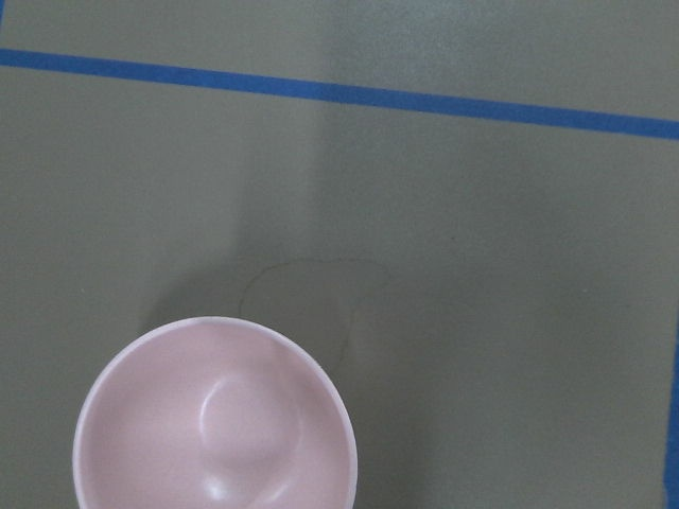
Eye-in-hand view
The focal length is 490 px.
How far is the point at (516, 284) from me, looking through this camera? Spell it out.
Answer: Twenty-three centimetres.
Find the distance between the point at (630, 27) and the camera. Spell it out.
Answer: Twenty-four centimetres.
What depth would a depth sensor at the camera report for the point at (35, 317)? Spell it out.
Answer: Twenty-five centimetres.
I'd like the distance from the camera to the point at (573, 222). Spell it out.
Answer: Twenty-three centimetres.
camera to the point at (415, 148) distance pls
Spell it out.
Answer: Twenty-four centimetres.
Please tell me the depth of the point at (66, 40) as seen from the camera. Spell it out.
Answer: Twenty-six centimetres.
